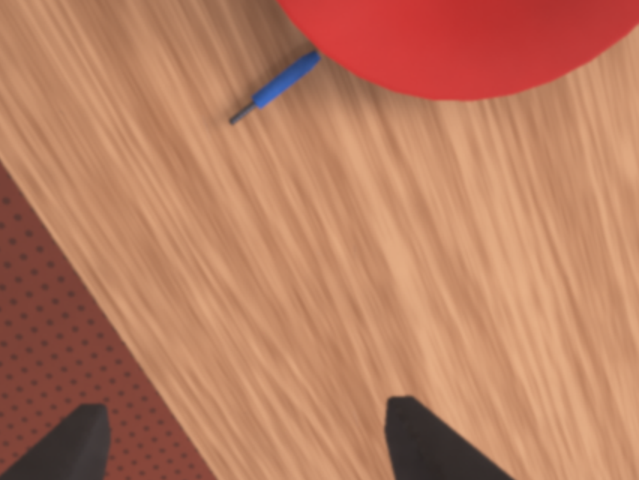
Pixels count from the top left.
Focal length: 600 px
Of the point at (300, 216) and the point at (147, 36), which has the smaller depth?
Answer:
The point at (147, 36), it seems.
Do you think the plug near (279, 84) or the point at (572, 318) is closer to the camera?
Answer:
The plug near (279, 84), I think.
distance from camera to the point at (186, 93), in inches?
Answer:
12.8 inches, roughly.
